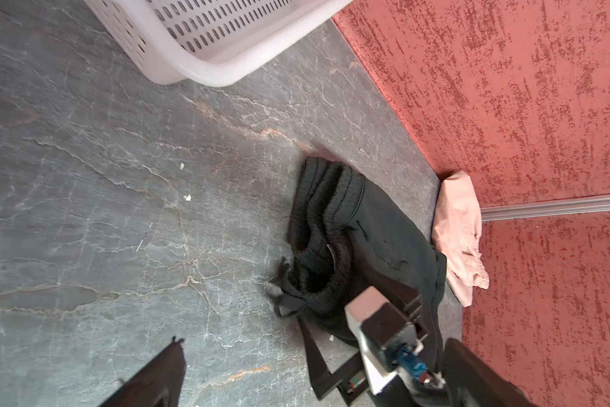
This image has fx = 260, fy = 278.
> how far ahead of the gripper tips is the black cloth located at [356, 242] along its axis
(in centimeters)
Around 22.3 centimeters forward.
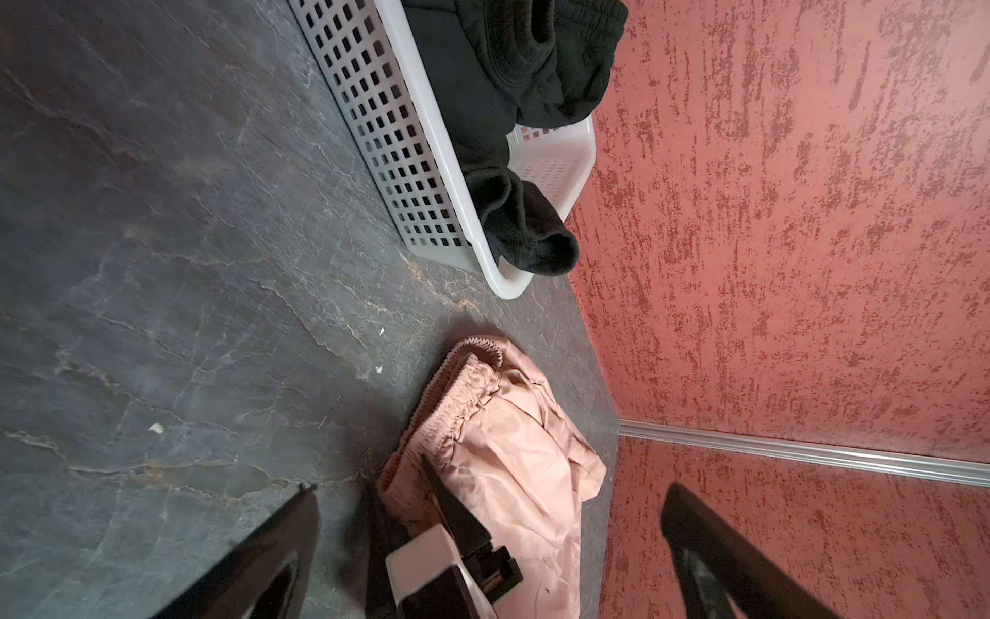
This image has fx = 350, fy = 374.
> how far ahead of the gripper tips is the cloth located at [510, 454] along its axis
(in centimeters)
Around 17.5 centimeters forward.
